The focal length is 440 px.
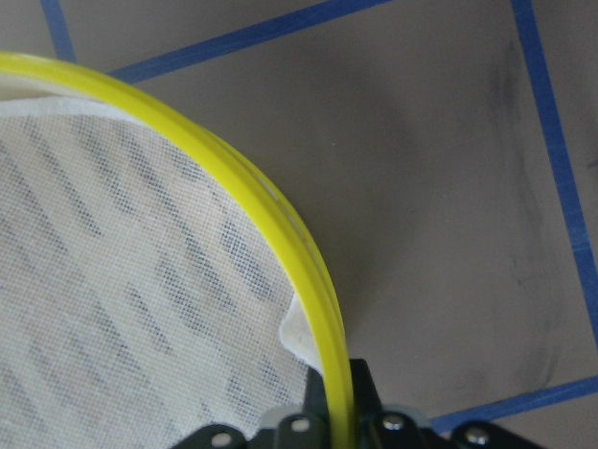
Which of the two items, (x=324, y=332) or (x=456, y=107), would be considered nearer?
(x=324, y=332)

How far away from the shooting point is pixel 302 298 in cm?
11.5

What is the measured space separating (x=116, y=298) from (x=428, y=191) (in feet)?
0.534

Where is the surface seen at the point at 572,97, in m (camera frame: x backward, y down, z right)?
(-0.229, -0.067, 0.144)

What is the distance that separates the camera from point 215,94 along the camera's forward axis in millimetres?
240

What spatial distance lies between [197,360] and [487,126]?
18.5 cm

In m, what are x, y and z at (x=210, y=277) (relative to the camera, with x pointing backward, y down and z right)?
(-0.154, 0.018, -0.031)

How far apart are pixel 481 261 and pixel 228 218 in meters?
0.156

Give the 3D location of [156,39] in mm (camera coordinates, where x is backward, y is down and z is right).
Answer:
(-238, -99, -77)

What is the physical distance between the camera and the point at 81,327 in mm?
161

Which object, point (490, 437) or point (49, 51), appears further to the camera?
point (49, 51)

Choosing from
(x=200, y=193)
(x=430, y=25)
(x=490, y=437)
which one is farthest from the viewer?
(x=430, y=25)

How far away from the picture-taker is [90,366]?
0.161 metres

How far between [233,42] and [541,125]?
0.169 meters

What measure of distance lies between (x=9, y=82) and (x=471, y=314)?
0.232 metres

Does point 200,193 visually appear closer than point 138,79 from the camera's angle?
Yes

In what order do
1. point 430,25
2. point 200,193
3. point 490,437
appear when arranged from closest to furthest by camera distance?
point 490,437, point 200,193, point 430,25

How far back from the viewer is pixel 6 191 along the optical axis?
6.04 inches

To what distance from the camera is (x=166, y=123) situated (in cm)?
11.2

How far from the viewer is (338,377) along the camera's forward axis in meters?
0.116

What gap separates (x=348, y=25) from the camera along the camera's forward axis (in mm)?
231

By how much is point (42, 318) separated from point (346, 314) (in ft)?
0.487

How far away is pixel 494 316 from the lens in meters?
0.243
